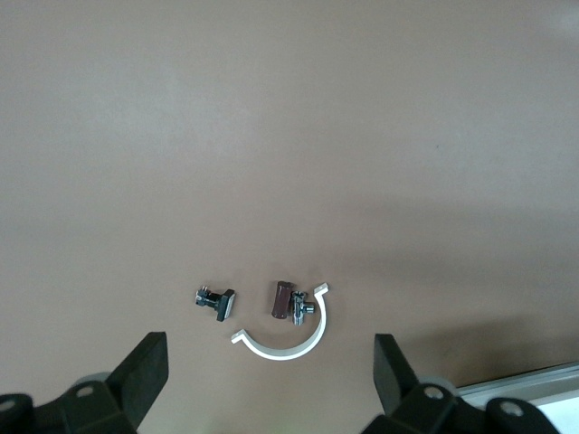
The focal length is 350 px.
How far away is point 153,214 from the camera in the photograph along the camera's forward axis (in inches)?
24.00

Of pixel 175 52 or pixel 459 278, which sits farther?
pixel 459 278

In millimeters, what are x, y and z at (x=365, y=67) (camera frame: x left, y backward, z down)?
(-118, -569, -250)

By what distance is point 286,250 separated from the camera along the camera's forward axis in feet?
2.04

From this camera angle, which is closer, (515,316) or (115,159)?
(115,159)

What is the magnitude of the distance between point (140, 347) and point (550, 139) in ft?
2.30

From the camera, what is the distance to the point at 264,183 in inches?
23.67

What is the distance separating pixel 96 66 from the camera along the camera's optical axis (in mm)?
565

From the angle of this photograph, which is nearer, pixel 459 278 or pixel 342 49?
pixel 342 49

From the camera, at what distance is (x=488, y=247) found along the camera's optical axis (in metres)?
0.62

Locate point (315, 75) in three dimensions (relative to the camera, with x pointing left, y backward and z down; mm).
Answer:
(-37, -570, -237)

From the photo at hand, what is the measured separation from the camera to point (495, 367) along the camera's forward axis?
26.19 inches

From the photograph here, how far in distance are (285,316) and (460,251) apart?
0.33 meters

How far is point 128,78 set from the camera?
56.9 centimetres

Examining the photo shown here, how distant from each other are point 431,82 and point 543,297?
44.3cm

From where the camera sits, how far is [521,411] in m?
0.09

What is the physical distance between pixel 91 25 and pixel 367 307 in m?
0.66
